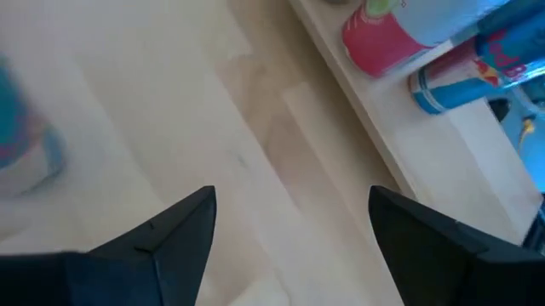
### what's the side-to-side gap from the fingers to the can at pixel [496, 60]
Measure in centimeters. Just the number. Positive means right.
+15.7

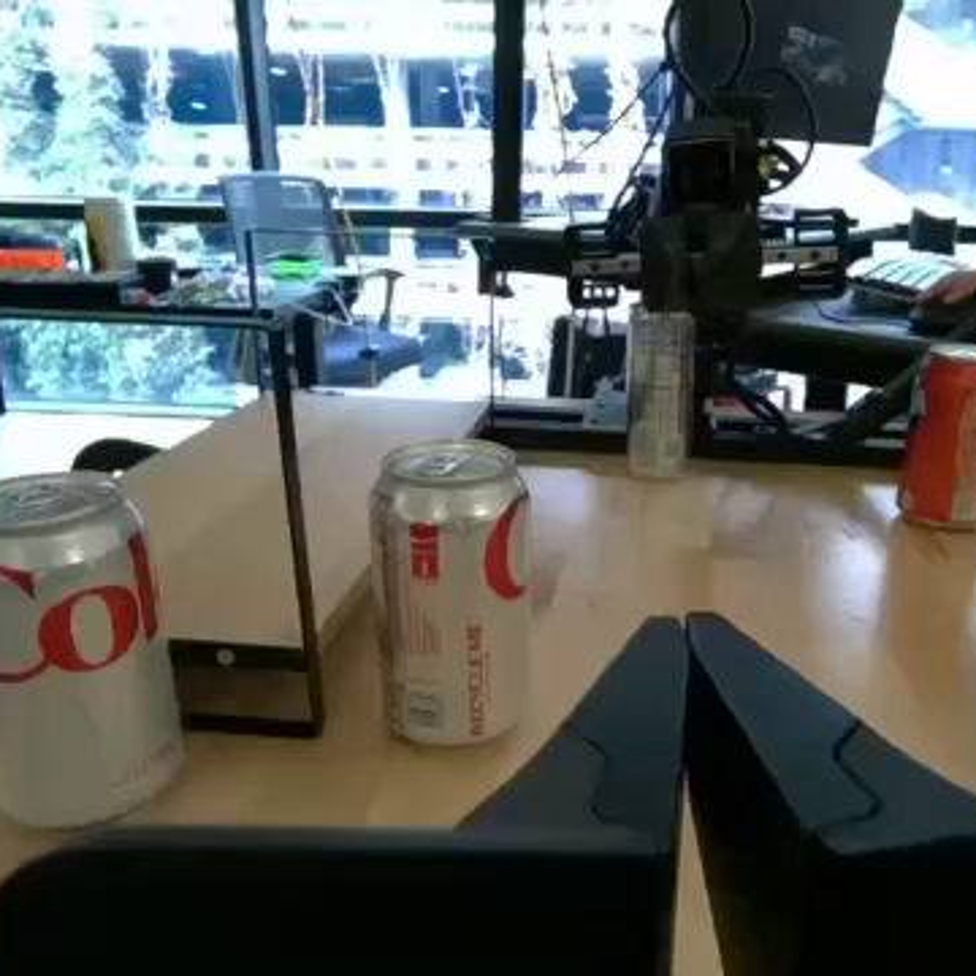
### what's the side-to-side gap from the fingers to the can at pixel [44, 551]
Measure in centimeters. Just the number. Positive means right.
-18.7

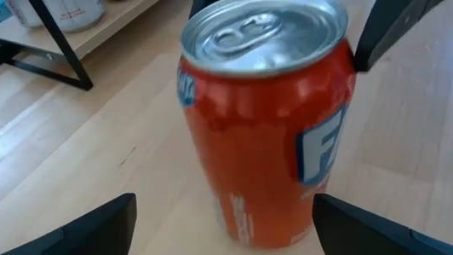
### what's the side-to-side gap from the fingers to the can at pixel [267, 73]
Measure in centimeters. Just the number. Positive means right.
+1.1

